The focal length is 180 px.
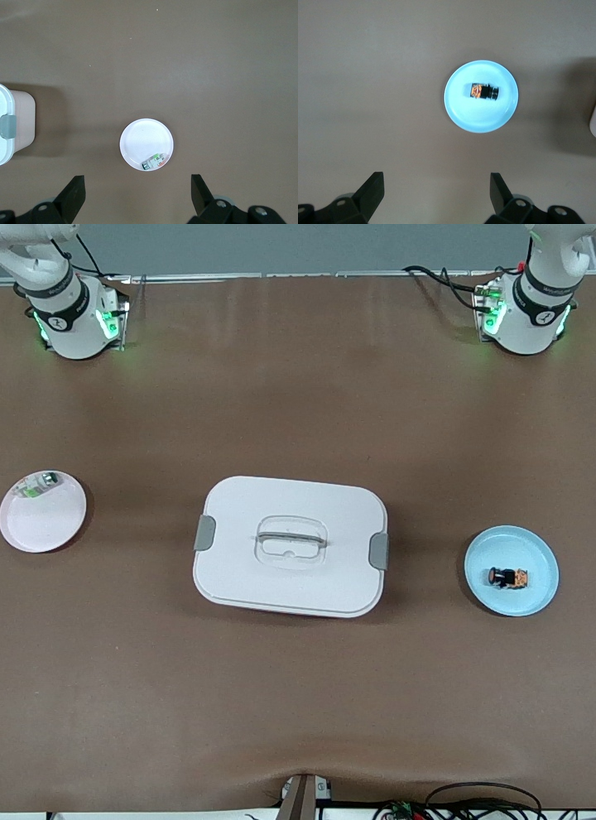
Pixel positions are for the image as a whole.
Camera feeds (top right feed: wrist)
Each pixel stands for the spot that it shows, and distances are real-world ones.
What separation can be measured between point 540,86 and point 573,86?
8.0cm

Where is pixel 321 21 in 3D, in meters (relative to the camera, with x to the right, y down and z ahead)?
(-0.321, -0.235, 0.455)

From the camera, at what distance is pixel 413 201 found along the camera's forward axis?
1.937ft

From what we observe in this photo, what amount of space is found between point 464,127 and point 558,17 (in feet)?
1.12

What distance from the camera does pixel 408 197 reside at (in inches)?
23.12

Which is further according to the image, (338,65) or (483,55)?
(338,65)

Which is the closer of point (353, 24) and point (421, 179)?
point (353, 24)

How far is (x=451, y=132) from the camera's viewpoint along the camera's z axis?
1.679 feet

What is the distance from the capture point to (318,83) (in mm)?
502

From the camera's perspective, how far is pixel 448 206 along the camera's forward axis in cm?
58.5

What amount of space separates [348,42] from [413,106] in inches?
9.22

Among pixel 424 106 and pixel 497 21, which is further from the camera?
pixel 424 106

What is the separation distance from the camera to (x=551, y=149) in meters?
0.50

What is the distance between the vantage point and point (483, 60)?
43.3 centimetres

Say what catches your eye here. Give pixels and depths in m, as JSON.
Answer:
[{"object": "plate", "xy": [461, 116], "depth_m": 0.489}]

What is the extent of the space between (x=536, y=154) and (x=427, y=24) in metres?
0.46

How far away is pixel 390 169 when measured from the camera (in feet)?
1.84

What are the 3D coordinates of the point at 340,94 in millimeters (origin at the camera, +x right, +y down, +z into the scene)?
(-305, -54, 506)
